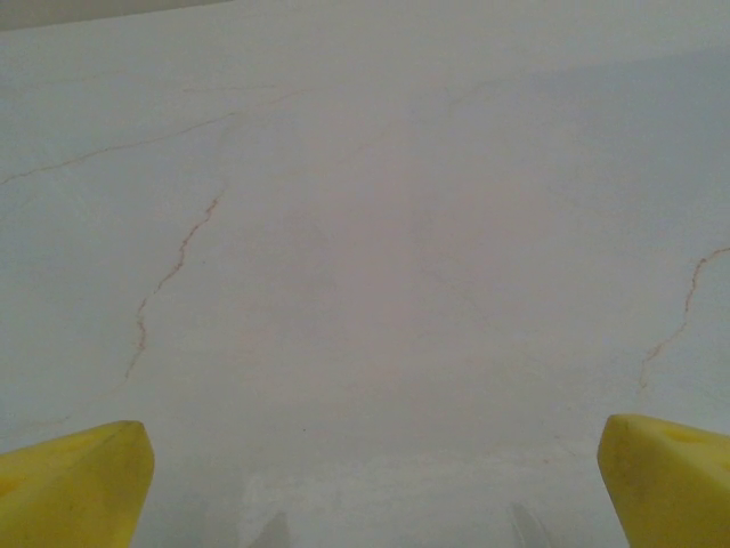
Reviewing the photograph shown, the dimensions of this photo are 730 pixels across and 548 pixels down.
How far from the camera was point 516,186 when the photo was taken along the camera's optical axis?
0.664ft

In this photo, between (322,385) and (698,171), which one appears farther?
(698,171)

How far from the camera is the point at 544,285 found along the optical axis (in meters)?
0.171

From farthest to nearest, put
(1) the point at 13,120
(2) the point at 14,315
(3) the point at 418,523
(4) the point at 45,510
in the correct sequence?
(1) the point at 13,120
(2) the point at 14,315
(3) the point at 418,523
(4) the point at 45,510

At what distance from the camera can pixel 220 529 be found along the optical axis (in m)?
0.132

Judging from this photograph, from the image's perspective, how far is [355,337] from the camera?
0.165 m

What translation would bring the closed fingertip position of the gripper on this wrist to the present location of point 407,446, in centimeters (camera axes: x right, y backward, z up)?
(1.2, -4.8, -2.0)

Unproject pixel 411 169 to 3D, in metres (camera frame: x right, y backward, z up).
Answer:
(0.022, -0.215, 0.050)

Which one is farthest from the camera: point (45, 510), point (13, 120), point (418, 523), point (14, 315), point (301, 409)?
point (13, 120)

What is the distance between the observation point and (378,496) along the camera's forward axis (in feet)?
0.438

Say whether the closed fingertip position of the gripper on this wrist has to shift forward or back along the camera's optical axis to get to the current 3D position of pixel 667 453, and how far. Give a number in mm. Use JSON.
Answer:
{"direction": "back", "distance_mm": 20}

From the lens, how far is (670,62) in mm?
248

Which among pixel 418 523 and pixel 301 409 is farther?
pixel 301 409

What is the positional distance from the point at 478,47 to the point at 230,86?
0.154 m

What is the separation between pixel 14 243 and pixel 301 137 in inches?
5.77

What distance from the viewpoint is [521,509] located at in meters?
0.128

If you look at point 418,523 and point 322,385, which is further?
point 322,385

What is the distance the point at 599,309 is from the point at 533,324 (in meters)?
0.026

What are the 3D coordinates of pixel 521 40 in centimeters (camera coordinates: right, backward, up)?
(9.6, -27.4, 14.3)

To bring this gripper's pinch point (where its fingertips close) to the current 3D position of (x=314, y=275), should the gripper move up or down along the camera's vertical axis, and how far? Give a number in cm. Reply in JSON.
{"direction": "up", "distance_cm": 3.4}

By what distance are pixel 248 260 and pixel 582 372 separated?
13.5 centimetres

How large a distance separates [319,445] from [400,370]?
0.121 feet

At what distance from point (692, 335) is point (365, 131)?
16.9 centimetres

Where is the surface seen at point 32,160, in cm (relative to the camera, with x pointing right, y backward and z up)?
(-18.5, -24.7, 6.3)

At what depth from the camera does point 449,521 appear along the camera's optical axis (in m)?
0.128

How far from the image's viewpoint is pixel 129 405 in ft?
0.515

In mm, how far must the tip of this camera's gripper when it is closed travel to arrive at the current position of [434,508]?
53
